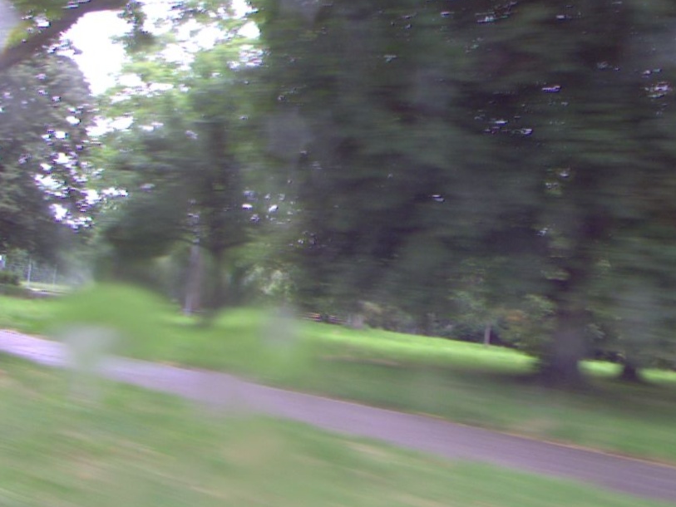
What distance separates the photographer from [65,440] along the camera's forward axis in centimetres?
647

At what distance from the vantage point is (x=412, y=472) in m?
6.16

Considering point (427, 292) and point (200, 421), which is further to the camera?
point (427, 292)

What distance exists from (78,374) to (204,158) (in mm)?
12352

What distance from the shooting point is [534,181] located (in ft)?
40.0

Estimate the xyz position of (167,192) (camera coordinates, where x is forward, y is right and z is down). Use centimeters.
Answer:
(2083, -420, -141)

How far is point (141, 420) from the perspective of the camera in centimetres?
730

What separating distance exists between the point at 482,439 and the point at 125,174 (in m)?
15.4

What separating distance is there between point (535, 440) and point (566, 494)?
11.6 ft

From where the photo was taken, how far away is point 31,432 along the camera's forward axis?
6.50 meters

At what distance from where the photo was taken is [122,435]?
672cm

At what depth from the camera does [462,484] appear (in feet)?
19.3

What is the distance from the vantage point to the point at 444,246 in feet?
42.5

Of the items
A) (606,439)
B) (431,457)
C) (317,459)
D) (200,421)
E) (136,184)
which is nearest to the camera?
(317,459)

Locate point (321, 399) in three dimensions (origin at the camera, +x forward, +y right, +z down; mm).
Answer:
(10779, -218, 1861)

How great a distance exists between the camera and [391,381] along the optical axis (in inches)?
494

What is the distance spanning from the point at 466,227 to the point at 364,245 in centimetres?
537

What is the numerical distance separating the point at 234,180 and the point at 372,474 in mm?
17422

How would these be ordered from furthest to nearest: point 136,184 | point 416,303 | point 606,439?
point 136,184 → point 416,303 → point 606,439

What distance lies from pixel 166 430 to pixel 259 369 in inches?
212

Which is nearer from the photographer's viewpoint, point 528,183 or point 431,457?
point 431,457

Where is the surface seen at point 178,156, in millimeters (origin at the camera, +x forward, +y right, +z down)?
(21055, -3964, -2292)

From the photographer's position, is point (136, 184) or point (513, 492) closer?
point (513, 492)
